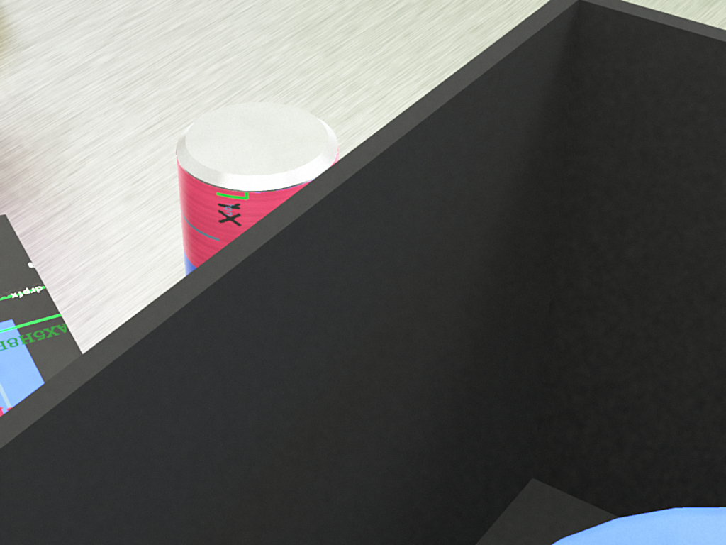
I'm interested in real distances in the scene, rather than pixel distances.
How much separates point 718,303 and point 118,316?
1.006ft

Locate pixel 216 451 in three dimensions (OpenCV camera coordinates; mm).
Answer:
(-39, 48, 414)

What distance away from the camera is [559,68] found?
0.519 meters

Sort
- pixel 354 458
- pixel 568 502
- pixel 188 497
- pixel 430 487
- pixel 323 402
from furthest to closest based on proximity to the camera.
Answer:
pixel 568 502 > pixel 430 487 > pixel 354 458 > pixel 323 402 > pixel 188 497

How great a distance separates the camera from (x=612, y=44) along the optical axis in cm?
51.4

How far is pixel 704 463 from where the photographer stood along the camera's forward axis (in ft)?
1.909

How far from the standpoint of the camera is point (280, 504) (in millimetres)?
456

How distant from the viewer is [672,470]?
0.593 metres

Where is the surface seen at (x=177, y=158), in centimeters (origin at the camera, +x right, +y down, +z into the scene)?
(-7.5, -4.6, 62.4)

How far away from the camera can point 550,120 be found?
1.731 feet

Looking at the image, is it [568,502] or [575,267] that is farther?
[568,502]

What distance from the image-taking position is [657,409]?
22.92 inches

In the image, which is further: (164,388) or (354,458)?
(354,458)

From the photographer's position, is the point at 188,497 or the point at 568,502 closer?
the point at 188,497

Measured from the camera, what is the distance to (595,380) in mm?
593

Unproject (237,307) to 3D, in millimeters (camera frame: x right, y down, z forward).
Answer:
(-32, 9, 397)

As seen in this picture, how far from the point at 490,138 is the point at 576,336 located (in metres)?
0.123

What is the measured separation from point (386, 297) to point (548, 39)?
105mm

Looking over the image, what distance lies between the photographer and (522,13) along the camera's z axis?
989 millimetres

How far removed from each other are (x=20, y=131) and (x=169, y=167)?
3.71 inches

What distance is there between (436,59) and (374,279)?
50.0 cm

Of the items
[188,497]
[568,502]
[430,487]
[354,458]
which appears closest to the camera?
[188,497]

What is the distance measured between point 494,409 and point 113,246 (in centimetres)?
27.4
